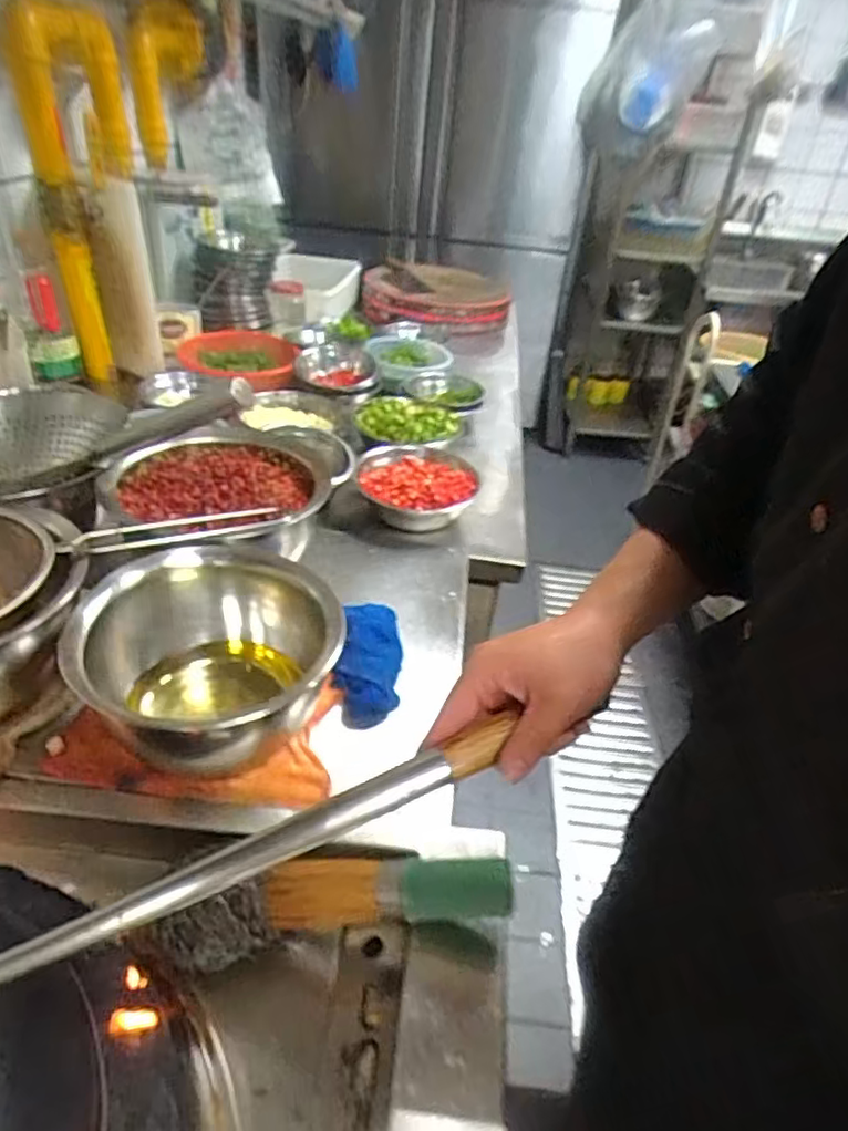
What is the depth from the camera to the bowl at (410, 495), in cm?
116.0
